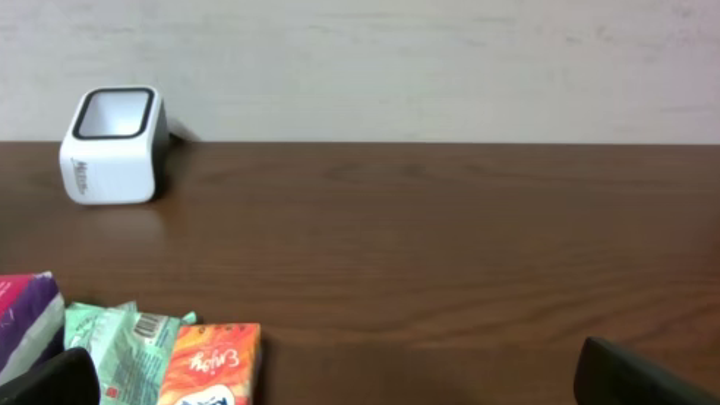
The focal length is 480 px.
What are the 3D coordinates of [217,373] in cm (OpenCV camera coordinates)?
(-7.9, 9.4, 25.4)

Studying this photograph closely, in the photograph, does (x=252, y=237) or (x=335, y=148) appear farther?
(x=335, y=148)

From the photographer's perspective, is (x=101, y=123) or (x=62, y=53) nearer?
(x=101, y=123)

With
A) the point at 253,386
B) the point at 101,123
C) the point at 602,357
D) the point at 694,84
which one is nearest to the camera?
the point at 602,357

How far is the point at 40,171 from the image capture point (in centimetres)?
51.5

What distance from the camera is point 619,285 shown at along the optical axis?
37.6 cm

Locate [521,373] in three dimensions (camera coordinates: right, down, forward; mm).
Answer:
(99, 106, 297)

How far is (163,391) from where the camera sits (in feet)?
0.815

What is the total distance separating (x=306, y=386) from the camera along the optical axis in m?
0.282

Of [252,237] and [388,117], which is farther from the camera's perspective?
[388,117]

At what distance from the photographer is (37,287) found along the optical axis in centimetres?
27.5

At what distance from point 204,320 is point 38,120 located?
1.423 ft

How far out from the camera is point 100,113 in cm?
47.0

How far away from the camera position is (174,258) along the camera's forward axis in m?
0.387

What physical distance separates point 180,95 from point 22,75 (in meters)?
0.191

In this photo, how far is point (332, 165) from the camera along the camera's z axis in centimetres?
55.0

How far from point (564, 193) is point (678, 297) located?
166 millimetres

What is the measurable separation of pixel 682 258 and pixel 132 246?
1.538 feet

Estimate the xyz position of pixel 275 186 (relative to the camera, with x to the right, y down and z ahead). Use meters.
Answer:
(-0.090, -0.017, 0.503)

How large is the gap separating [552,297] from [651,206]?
0.676 feet

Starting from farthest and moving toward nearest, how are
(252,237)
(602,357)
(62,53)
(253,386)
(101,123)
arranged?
(62,53) → (101,123) → (252,237) → (253,386) → (602,357)

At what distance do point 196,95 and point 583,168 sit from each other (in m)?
0.467

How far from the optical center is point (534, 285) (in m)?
0.373
